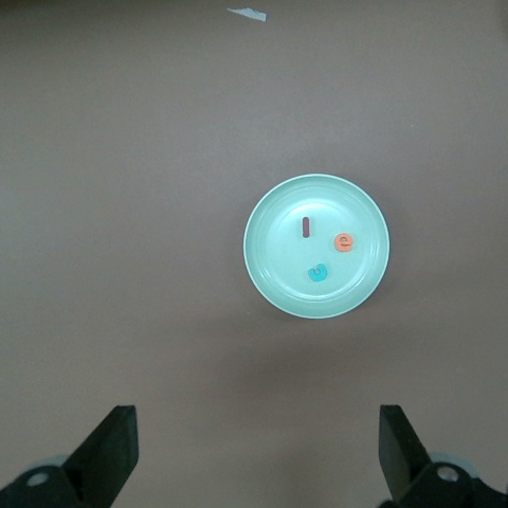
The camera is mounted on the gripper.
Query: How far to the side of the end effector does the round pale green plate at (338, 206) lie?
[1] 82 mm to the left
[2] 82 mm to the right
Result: [2]
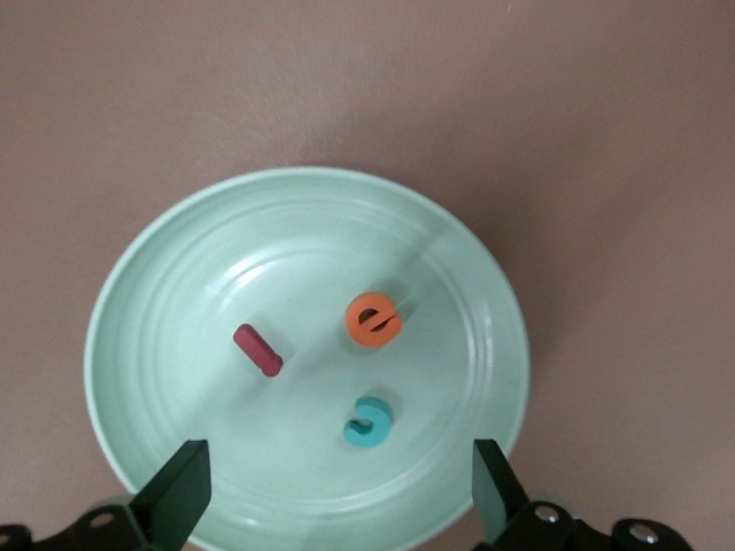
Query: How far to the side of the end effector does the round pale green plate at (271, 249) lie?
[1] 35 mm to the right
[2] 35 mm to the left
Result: [2]
